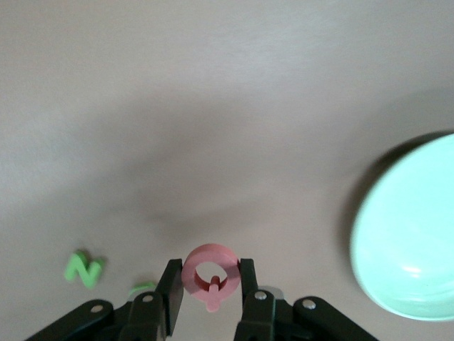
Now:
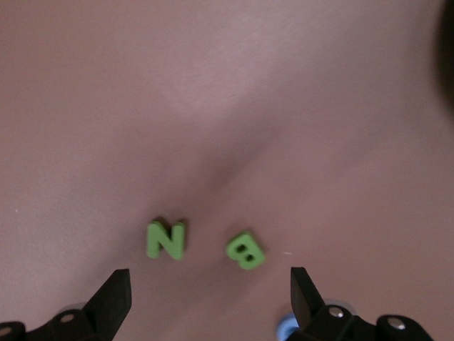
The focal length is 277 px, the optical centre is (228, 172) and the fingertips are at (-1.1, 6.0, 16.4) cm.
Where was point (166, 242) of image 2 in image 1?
[82, 271]
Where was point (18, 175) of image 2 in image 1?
out of view
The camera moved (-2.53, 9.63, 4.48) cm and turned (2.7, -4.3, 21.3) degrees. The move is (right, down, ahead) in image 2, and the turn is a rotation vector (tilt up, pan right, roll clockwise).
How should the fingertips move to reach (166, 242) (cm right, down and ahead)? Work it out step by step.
Same point in image 1: (82, 271)
Lens distortion: small
Without the rotation = (82, 271) rotated by (-2.7, 4.3, -21.3) degrees = (151, 325)
Parallax in y = 325 - 242 = 83 px
Pixels from centre = 325 - 172 = 153 px
Depth = (focal length × move down - pixels from centre × move ahead) / parallax = (277 × 9.63 - 153 × 4.48) / 83 = (2667.51 - 685.44) / 83 = 1982.07 / 83 = 23.9 cm
Right of the camera = (x - centre x) × depth / focal length = (166 - 228) × 23.9 / 277 = -5.3 cm
Down from the camera = (y - centre y) × depth / focal length = (242 - 172) × 23.9 / 277 = 6.0 cm
Offset = (right, down, depth) - fingertips = (-5.3, 6.0, 23.9) - (-1.1, 6.0, 16.4) = (-4.2, 0.0, 7.5) cm
Is that point where the fingertips would close? no
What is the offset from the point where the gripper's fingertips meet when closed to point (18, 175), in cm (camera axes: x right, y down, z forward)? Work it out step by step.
Same point in image 1: out of view, so can't triangulate
Depth ≈ 22.1 cm
Right of the camera ≈ -17.0 cm
Down from the camera ≈ 0.2 cm
Offset = (right, down, depth) - fingertips = (-17.0, 0.2, 22.1) - (-1.1, 6.0, 16.4) = (-15.9, -5.8, 5.7) cm
Is that point where the fingertips would close? no
